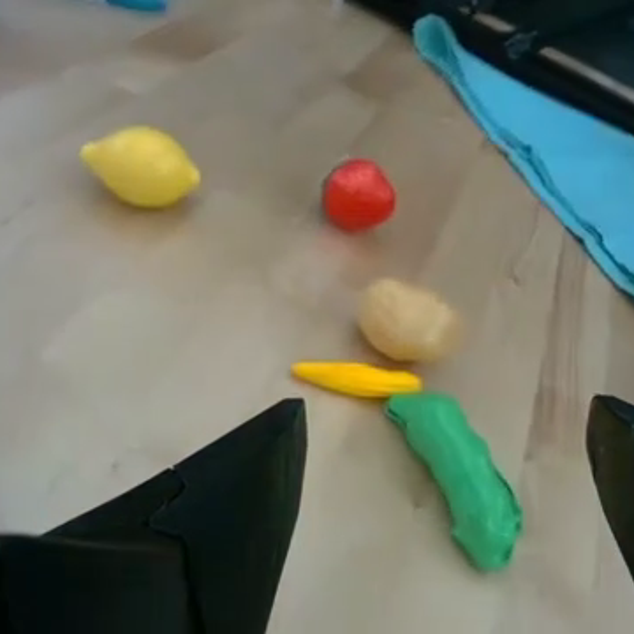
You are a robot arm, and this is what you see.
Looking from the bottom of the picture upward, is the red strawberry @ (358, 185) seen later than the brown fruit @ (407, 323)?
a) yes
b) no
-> a
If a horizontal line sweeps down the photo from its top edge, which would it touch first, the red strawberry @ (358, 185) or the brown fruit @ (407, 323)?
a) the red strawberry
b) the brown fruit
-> a
